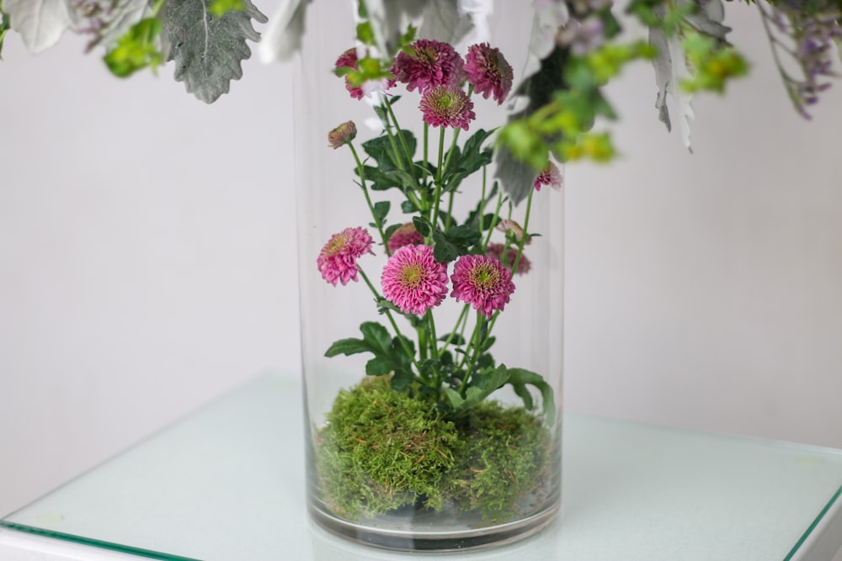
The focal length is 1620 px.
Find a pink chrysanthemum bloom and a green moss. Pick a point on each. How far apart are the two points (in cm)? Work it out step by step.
Pink chrysanthemum bloom: pixel (428, 66), depth ≈ 90.0 cm
Green moss: pixel (426, 454), depth ≈ 95.0 cm
Gap in the image plane ≈ 22.2 cm
Depth gap = 95.0 − 90.0 = 5.0 cm
Total distance = √(gap in the image plane² + depth gap²) = √(22.2² + 5.0²) = 22.8 cm
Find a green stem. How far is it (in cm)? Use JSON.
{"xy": [369, 198], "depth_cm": 96.7}
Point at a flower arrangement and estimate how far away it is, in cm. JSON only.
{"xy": [423, 288], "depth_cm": 91.8}
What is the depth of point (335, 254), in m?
0.956
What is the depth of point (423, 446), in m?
0.951
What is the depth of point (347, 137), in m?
0.948
